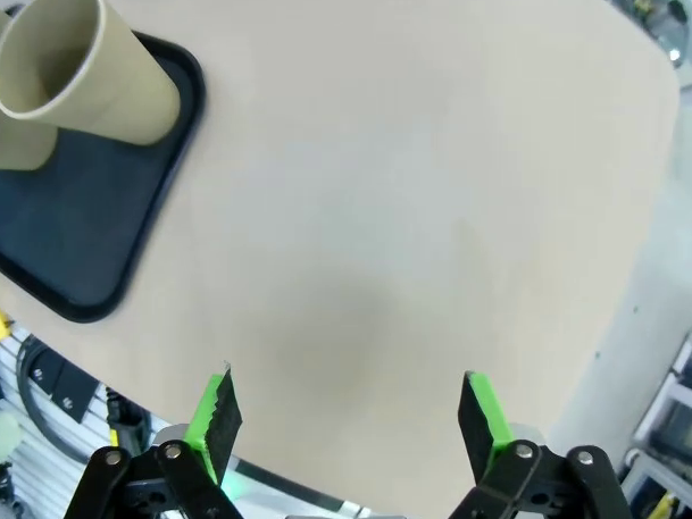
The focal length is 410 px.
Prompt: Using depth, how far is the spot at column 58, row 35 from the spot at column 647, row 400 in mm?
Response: 1882

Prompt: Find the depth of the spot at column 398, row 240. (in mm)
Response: 338

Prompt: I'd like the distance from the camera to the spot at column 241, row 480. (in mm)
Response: 487

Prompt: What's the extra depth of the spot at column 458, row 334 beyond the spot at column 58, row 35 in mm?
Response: 154

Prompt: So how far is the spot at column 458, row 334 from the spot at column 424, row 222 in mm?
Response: 102

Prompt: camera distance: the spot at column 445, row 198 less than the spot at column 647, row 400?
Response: Yes.

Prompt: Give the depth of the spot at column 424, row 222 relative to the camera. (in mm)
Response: 338

